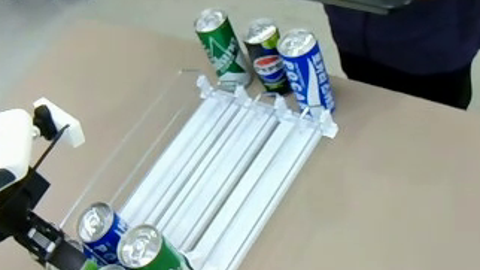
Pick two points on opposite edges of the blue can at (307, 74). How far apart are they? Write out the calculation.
Real span ≈ 11.3 cm
Edges: (293, 32), (320, 108)
Span in the image = √((320 − 293)² + (108 − 32)²) = 81 px
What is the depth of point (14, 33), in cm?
276.6
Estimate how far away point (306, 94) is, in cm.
73.5
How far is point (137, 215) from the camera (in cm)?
80.5
